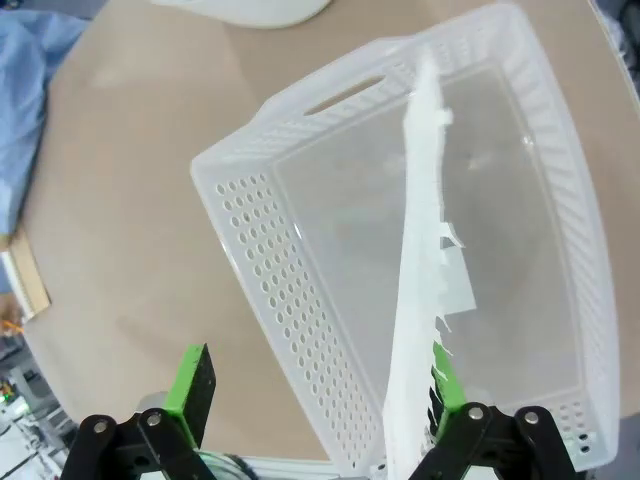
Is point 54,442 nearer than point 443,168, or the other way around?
point 443,168

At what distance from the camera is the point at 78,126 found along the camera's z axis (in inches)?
14.64

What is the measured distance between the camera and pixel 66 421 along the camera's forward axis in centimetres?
196.4

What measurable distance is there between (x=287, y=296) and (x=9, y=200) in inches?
19.70

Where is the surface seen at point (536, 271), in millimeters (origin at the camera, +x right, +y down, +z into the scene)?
(151, 15, 223)

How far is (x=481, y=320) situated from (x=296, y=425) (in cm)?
23.0

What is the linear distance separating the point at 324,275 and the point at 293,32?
0.635 ft

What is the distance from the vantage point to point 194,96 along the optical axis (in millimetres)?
292

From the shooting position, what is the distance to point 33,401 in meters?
1.681

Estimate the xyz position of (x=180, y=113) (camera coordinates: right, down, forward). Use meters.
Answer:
(-0.129, -0.126, 0.303)

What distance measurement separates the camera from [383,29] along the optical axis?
0.218 m

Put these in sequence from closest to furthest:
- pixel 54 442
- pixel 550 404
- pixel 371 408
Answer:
pixel 550 404
pixel 371 408
pixel 54 442

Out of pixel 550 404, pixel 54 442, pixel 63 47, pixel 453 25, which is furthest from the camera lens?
pixel 54 442

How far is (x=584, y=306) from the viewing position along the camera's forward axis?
19.6cm

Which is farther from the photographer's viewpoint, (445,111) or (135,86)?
(135,86)

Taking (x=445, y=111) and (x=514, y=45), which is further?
(x=445, y=111)

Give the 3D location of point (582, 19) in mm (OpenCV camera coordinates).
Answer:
(175, -154, 159)

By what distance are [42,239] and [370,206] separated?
0.562m

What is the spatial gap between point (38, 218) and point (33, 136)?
0.513 feet

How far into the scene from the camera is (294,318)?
0.843ft

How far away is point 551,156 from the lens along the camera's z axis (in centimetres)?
17.6

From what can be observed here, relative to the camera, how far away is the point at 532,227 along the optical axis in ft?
0.712

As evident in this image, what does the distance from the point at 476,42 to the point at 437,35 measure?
0.034 metres
